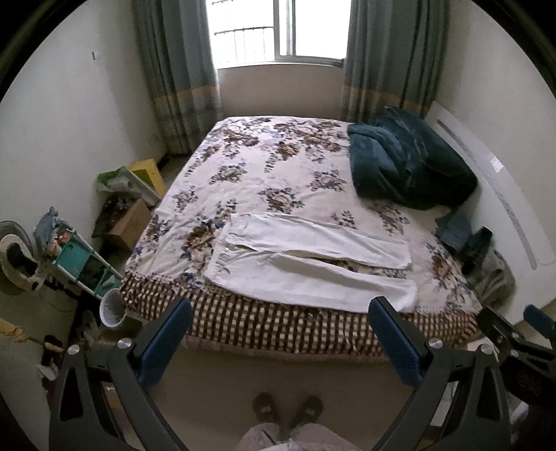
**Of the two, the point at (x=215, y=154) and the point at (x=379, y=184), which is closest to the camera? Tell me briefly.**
The point at (x=379, y=184), it seems.

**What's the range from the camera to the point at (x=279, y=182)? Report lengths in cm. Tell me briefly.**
I'd estimate 113.7 centimetres.

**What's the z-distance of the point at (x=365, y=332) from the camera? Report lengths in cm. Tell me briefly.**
Its depth is about 66.3 centimetres.

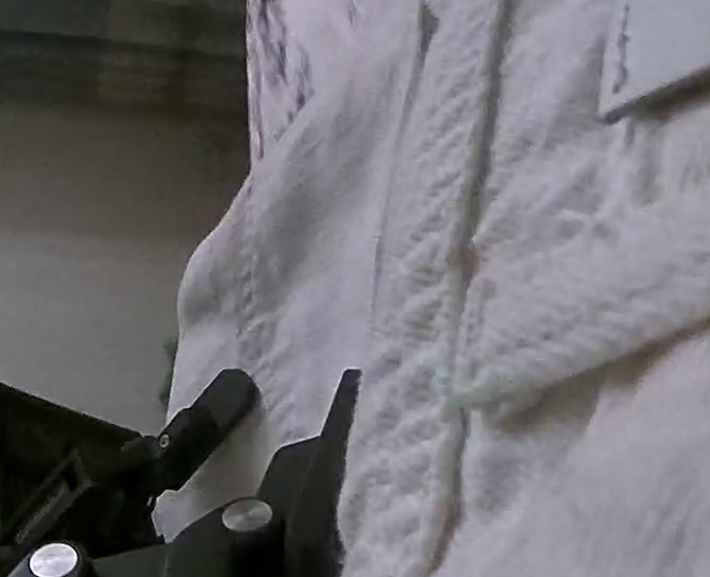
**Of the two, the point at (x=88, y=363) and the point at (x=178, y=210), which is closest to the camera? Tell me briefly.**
The point at (x=88, y=363), it seems.

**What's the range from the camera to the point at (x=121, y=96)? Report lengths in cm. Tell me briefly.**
I'd estimate 199.8 centimetres.

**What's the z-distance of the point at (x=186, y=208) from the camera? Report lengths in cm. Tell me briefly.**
Its depth is about 211.1 centimetres.

